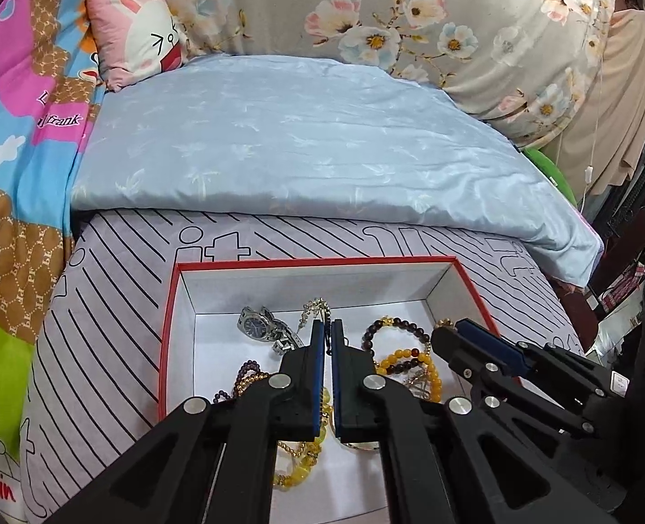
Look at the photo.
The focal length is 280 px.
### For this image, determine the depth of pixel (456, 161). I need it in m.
0.475 m

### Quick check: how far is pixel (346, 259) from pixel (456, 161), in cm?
41.9 cm

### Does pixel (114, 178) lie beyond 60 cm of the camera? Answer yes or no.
No

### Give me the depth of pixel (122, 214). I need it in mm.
263 mm

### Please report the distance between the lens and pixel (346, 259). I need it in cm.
20.0 cm

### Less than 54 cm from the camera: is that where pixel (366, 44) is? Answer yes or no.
No

